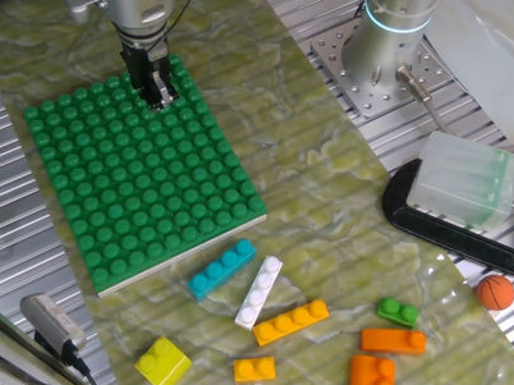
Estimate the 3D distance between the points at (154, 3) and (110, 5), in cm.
5.3
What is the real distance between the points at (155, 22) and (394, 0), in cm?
47.6
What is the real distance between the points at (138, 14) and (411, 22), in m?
0.55
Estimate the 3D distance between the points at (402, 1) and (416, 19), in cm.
5.7
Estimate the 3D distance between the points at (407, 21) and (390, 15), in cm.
3.1
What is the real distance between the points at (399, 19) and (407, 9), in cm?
2.8
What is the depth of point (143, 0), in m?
0.70
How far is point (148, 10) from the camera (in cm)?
71.8
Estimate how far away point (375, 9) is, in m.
1.07
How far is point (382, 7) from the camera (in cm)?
105.1
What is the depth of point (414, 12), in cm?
103.8
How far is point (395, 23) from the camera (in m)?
1.07
